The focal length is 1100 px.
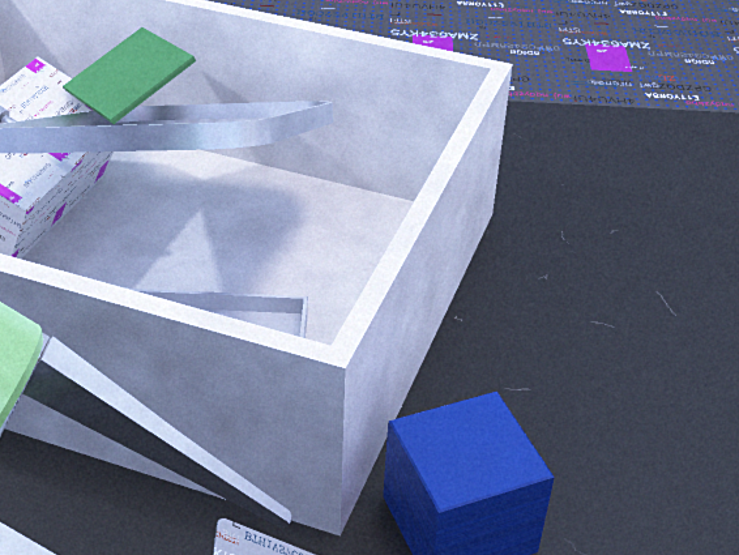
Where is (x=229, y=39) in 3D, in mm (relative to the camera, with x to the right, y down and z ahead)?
(-96, -163, 759)

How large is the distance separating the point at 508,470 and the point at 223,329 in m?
0.15

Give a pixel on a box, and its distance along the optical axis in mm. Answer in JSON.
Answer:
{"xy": [29, 182], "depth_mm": 681}

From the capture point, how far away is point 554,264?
29.23 inches

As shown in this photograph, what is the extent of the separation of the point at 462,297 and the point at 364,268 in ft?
0.22

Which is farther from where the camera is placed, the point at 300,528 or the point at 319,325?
the point at 319,325

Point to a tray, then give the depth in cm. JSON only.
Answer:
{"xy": [159, 133], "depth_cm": 54.4}

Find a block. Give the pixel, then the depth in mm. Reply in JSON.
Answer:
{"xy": [465, 487], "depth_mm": 514}

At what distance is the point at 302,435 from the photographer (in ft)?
1.73

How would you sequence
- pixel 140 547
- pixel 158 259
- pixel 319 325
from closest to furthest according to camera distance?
pixel 140 547 < pixel 319 325 < pixel 158 259

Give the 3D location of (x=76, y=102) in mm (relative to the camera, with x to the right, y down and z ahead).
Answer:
(-196, -117, 740)

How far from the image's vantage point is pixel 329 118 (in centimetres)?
69.3

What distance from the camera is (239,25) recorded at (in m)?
0.75

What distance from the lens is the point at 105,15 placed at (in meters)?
0.78

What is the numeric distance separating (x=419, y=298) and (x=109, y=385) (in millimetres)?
230

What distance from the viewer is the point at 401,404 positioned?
0.64 m

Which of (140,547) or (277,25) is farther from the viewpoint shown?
(277,25)

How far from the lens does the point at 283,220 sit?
2.509ft

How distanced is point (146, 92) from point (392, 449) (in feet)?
0.97

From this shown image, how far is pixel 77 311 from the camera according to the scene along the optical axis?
529 mm
